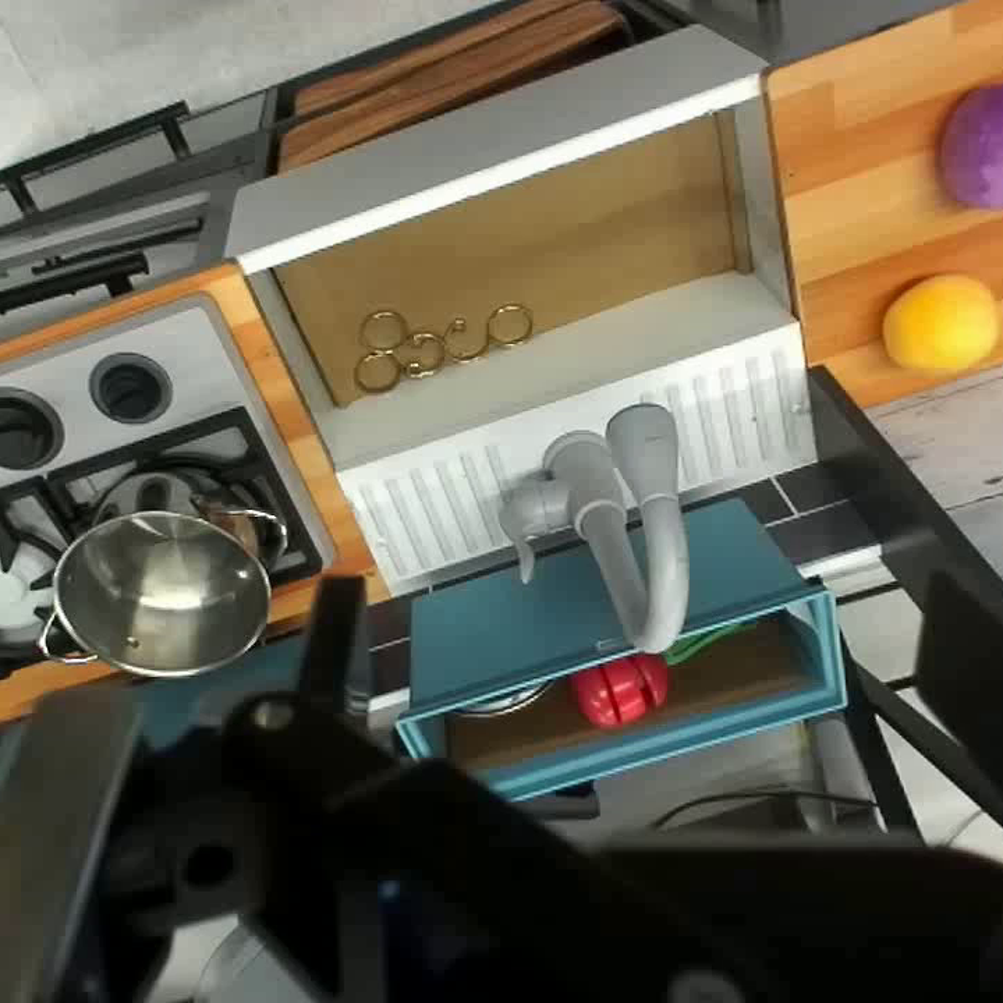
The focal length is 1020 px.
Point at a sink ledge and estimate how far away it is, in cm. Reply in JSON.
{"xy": [741, 413], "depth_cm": 69.4}
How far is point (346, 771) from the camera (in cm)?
10.4
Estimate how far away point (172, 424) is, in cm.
64.3
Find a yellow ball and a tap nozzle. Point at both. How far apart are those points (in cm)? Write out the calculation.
Yellow ball: pixel (941, 325), depth ≈ 63.7 cm
Tap nozzle: pixel (609, 545), depth ≈ 62.3 cm
Difference across the image ≈ 24.9 cm
Depth difference = 63.7 - 62.3 = 1.4 cm
Straight-line distance = sqrt(difference across the image^2 + depth difference^2) = sqrt(24.9^2 + 1.4^2) = 24.9 cm
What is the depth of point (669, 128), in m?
0.66
